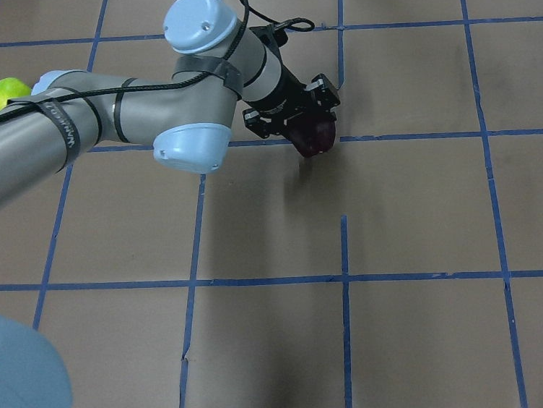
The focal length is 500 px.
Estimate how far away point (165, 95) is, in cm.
54.5
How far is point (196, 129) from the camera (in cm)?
53.1
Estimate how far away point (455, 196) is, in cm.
83.1
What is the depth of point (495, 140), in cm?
86.8
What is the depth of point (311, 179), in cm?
85.6
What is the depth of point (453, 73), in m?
0.928
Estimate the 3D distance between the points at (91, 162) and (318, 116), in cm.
42.0
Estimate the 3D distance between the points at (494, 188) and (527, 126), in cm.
13.1
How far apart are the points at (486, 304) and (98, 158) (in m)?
0.697
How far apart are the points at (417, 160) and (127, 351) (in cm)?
54.5
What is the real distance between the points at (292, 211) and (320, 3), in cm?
43.1
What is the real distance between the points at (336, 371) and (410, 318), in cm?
13.2
